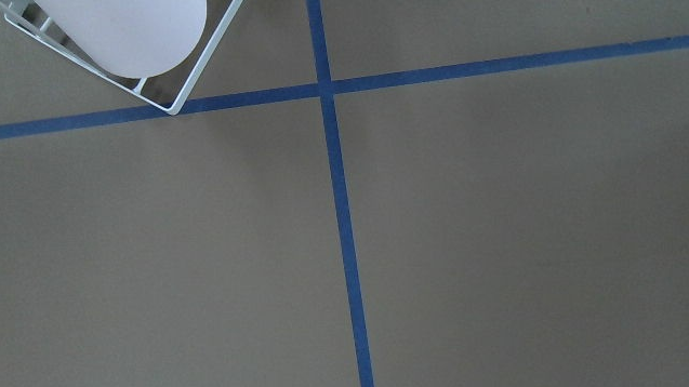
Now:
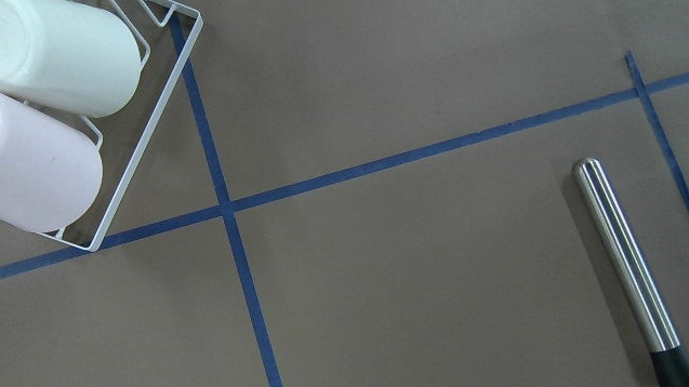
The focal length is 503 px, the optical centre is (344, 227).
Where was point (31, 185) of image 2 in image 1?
[134, 10]
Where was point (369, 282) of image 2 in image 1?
[473, 198]
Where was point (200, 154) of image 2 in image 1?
[304, 19]
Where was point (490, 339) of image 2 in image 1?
[595, 282]
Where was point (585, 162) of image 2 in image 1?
out of view
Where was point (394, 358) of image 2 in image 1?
[486, 284]
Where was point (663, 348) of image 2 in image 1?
out of view
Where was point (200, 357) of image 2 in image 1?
[277, 249]
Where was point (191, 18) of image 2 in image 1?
out of view
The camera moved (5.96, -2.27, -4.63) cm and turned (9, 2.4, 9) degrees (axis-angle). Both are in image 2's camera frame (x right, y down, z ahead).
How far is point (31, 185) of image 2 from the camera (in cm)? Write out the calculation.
Match in image 1: (134, 10)
Lens distortion: small
Corrected for the turn = (134, 10) rotated by (-9, -2.4, -9) degrees = (95, 130)
Parallax in x = 95 − 31 = 64 px
Pixels from centre = 95 − 344 = -249 px
Depth = (focal length × move right − pixels from centre × move ahead) ÷ parallax = (503 × 5.96 − (-249) × (-4.63)) ÷ 64 = (2997.88 − 1152.87) ÷ 64 = 1845.01 ÷ 64 = 28.8 cm
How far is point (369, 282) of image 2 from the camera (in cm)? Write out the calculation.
Match in image 1: (473, 198)
Lens distortion: small
Corrected for the turn = (473, 198) rotated by (-9, -2.4, -9) degrees = (451, 259)
Parallax in x = 451 − 369 = 82 px
Pixels from centre = 451 − 344 = 107 px
Depth = (focal length × move right − pixels from centre × move ahead) ÷ parallax = (503 × 5.96 − 107 × (-4.63)) ÷ 82 = (2997.88 − (-495.41)) ÷ 82 = 3493.29 ÷ 82 = 42.6 cm
